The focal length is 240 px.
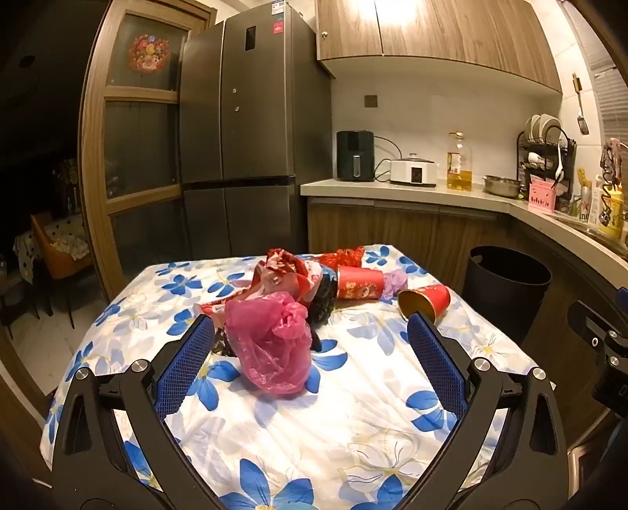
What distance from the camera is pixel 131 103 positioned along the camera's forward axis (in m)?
0.816

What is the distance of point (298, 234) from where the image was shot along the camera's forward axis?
112.9cm

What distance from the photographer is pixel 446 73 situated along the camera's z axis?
957mm

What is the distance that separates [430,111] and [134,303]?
1.720m

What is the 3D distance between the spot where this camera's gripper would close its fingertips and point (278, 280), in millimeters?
183

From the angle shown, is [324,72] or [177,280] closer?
[177,280]

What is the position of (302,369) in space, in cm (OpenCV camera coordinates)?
(-1.0, 13.1, 23.8)

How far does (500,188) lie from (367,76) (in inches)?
43.15

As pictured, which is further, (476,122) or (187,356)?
(476,122)

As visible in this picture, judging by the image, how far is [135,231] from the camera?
1.040m

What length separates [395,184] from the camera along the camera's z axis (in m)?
1.210

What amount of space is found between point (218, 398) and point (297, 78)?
1185mm

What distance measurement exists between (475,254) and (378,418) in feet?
1.549

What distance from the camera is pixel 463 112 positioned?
1.125 m

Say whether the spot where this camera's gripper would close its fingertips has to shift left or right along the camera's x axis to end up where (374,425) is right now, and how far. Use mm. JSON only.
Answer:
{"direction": "right", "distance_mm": 71}

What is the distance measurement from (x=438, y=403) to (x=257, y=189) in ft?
3.366

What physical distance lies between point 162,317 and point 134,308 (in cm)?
8.6

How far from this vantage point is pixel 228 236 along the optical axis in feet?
3.924

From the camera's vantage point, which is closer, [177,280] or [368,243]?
[177,280]

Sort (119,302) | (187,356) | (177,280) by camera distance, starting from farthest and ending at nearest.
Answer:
(177,280) > (119,302) > (187,356)

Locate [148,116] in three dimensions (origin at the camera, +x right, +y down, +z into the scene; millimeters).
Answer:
(-925, -754, 963)

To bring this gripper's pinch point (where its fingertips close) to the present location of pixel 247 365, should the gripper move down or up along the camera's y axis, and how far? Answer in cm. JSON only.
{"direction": "down", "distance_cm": 8.8}

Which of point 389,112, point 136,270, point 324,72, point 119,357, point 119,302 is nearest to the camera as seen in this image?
point 119,357

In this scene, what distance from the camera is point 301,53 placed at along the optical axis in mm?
892

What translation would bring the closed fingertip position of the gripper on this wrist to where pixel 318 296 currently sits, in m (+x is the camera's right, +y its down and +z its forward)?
(0.012, 0.035, 0.225)

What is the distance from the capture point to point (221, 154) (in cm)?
105.0

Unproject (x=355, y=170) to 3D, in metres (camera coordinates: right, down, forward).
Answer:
(0.243, -0.434, 1.246)
